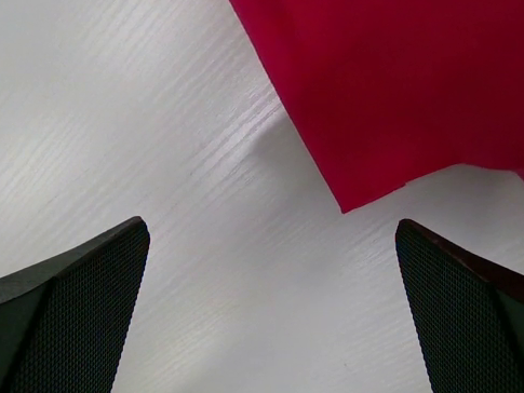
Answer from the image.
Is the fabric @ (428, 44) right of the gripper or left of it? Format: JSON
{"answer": "right"}
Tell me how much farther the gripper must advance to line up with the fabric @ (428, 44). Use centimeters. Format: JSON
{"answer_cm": 4.9}
